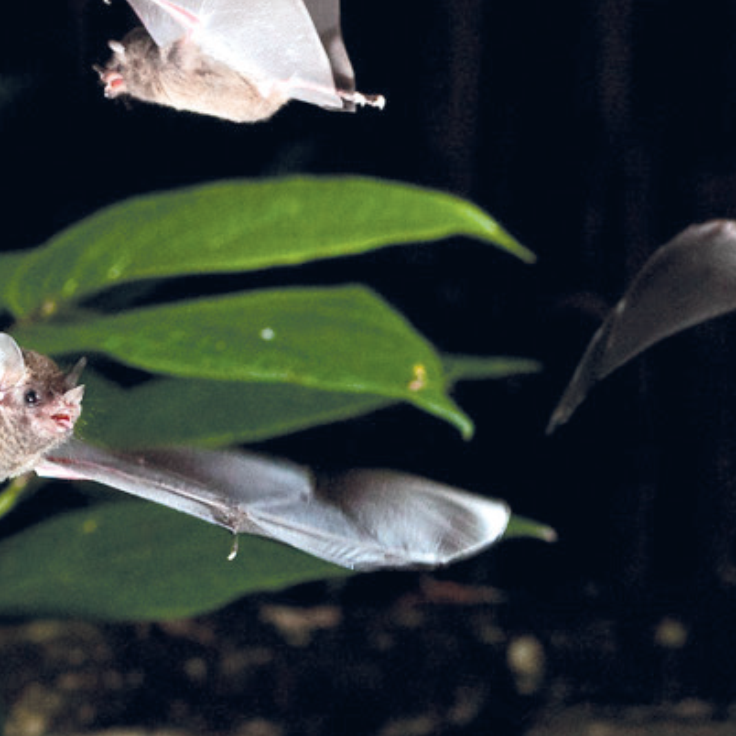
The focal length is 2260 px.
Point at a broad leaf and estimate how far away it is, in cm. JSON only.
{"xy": [238, 235], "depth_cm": 66.8}
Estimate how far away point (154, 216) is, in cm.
66.9
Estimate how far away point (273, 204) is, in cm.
68.4
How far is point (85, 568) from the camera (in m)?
0.859
